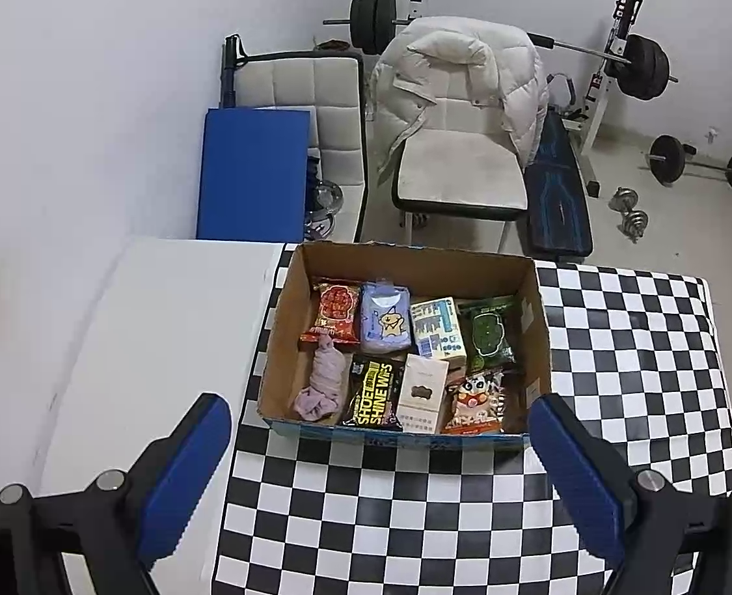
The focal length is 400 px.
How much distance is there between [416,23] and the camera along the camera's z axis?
3.502 feet

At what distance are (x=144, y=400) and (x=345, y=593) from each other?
1.318 feet

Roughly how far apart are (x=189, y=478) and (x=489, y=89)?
4.566ft

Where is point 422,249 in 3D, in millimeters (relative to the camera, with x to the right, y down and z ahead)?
(76, -64, 528)

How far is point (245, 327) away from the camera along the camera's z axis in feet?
1.97

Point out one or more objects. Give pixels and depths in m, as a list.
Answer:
- black-and-white checkered tablecloth (440, 525): 0.436 m
- dark weight bench (557, 196): 1.533 m
- blue mat (253, 174): 0.989 m
- loaded barbell (645, 66): 1.217 m
- pale floor (675, 232): 1.606 m
- white padded jacket (519, 60): 1.068 m

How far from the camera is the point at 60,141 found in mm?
474

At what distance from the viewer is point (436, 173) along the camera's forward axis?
122.1 cm

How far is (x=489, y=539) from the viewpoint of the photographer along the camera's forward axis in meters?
0.42

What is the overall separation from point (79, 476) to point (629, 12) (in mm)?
2356

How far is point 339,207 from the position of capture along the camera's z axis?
3.731 feet

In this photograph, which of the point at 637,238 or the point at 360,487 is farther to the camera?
the point at 637,238

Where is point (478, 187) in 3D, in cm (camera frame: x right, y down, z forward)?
(35.4, -34.6, 118.6)

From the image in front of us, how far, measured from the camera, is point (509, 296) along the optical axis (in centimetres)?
54.5

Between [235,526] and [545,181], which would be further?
[545,181]

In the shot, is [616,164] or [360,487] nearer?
[360,487]

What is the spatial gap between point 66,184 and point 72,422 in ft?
1.30

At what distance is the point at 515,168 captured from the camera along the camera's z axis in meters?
1.23
